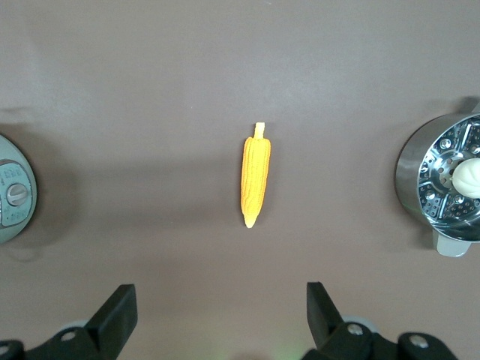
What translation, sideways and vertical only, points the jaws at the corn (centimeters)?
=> right 4.0 centimeters and up 2.6 centimeters
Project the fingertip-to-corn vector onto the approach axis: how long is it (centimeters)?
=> approx. 39.4 centimeters
